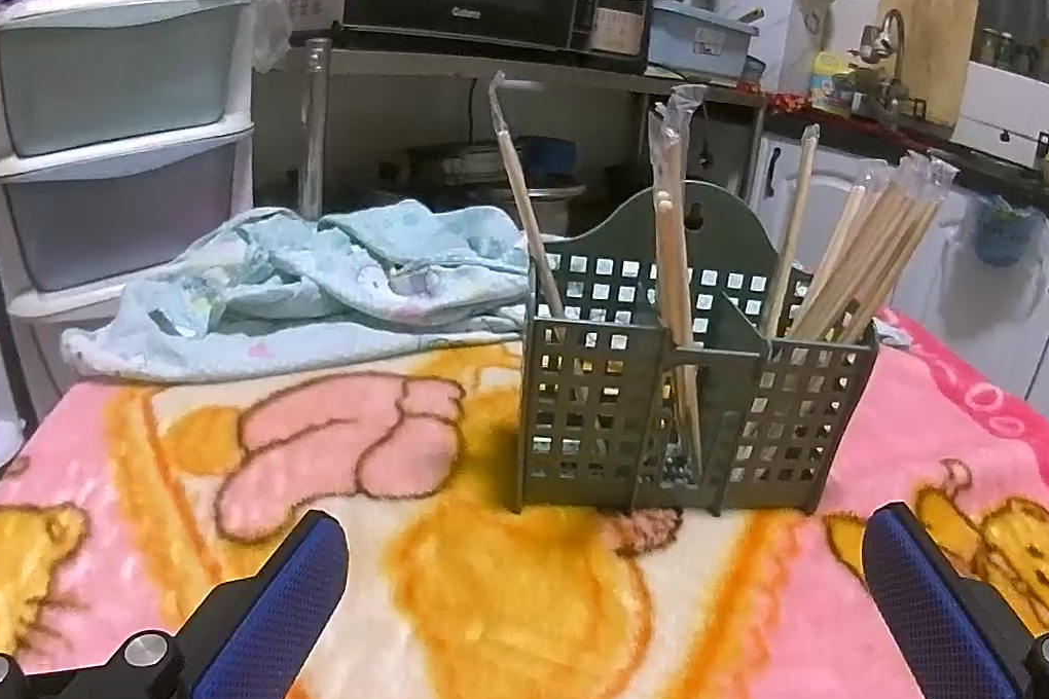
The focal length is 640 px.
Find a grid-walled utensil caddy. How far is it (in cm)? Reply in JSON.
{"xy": [599, 373], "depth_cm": 28.9}
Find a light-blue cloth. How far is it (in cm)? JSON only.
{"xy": [274, 294], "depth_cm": 42.4}
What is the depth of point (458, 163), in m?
1.00
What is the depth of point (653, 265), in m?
0.34
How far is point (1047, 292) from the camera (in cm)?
115.1
